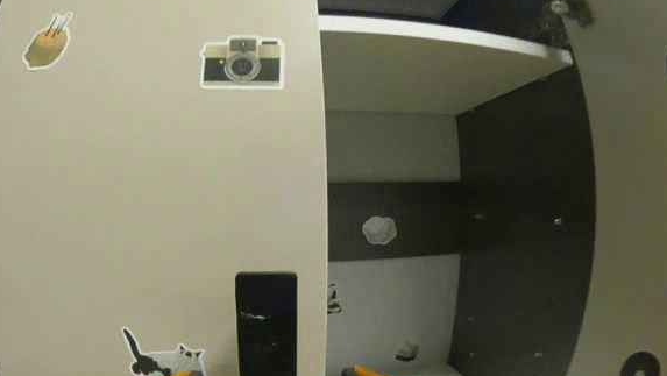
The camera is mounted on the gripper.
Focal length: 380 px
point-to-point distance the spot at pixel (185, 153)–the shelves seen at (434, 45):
0.224 metres.
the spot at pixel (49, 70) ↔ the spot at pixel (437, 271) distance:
0.561 metres.
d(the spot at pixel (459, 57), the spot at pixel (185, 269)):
0.301 metres.
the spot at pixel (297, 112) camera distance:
0.215 metres.
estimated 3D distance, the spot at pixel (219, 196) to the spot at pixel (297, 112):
0.072 metres.
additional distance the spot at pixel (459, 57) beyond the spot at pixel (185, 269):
0.114 metres.
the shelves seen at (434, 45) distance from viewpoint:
0.287 metres.
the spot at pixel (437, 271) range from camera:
0.552 metres.
